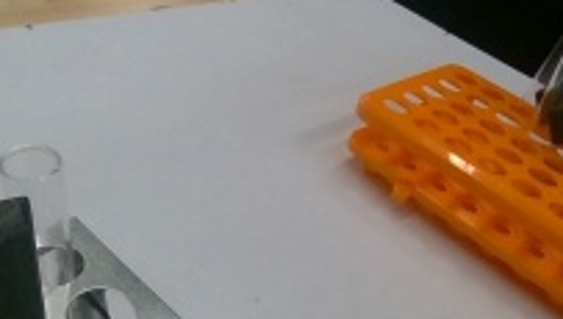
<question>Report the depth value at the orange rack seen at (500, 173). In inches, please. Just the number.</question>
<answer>13.5</answer>
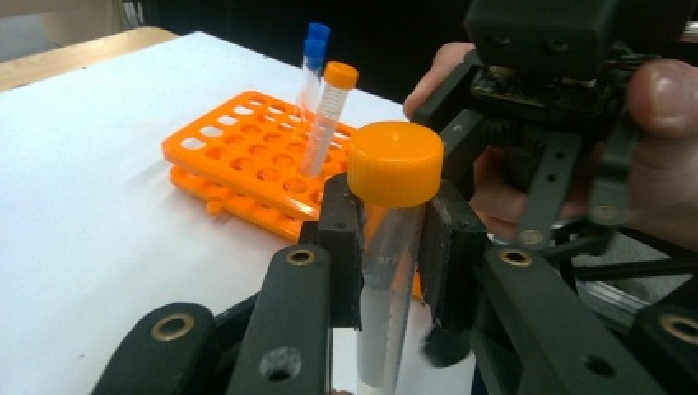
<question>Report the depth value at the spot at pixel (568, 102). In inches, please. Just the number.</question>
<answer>4.8</answer>
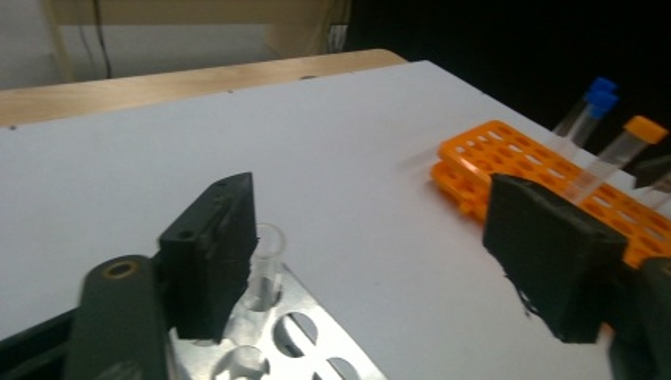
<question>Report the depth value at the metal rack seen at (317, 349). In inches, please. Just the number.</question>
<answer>5.2</answer>
